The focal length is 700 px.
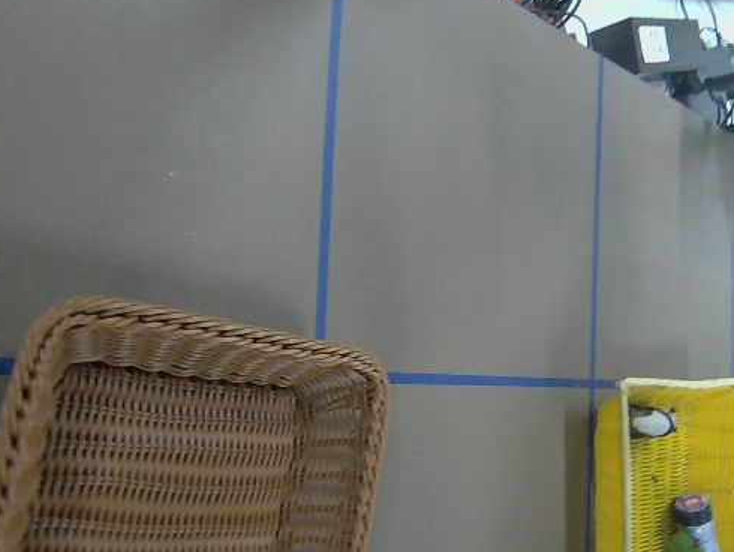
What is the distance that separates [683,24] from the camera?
3.510 feet

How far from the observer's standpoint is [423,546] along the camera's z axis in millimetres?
604

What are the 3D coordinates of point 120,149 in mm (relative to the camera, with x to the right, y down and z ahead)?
(-158, -82, 462)

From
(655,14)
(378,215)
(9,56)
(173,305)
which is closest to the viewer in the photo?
(9,56)

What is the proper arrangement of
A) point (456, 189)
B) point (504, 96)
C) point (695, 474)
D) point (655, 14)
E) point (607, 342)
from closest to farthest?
point (456, 189) → point (504, 96) → point (607, 342) → point (695, 474) → point (655, 14)

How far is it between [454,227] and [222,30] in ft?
0.89

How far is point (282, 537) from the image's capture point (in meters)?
0.51

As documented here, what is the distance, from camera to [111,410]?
1.438 ft

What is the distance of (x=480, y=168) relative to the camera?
0.69 meters

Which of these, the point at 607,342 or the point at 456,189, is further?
the point at 607,342

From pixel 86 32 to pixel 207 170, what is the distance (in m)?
0.11

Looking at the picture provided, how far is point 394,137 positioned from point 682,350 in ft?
1.88

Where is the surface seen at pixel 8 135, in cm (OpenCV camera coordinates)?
(-20.8, -8.1, 42.0)

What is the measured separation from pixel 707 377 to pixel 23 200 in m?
0.92

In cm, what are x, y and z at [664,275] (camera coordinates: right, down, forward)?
(40.2, -0.1, 91.8)

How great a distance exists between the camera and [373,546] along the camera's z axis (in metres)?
0.57

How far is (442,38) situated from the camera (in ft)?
2.18

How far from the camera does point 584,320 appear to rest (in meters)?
0.79

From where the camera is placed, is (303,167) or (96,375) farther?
(303,167)

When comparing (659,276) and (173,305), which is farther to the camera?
(659,276)

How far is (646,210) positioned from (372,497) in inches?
23.57

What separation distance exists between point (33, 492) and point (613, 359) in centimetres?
64.5

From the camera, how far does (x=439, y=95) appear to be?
659 millimetres
